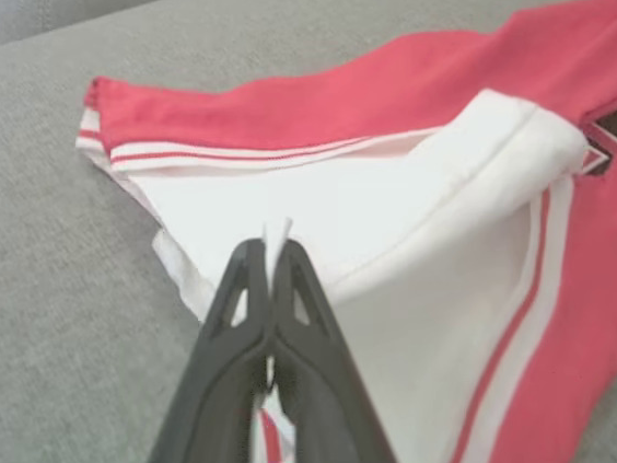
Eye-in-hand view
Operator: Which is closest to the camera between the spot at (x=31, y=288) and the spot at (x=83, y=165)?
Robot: spot at (x=31, y=288)
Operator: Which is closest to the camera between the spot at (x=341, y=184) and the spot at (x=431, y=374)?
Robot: spot at (x=431, y=374)
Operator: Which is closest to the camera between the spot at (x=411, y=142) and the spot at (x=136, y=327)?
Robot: spot at (x=136, y=327)
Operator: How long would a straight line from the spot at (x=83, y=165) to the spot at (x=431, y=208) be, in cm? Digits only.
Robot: 14.0
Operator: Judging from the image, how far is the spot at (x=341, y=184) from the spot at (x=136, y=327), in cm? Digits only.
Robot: 8.2
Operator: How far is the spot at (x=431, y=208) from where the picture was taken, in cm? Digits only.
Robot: 16.0
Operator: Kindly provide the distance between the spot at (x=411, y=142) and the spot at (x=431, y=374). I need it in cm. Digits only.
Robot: 8.6
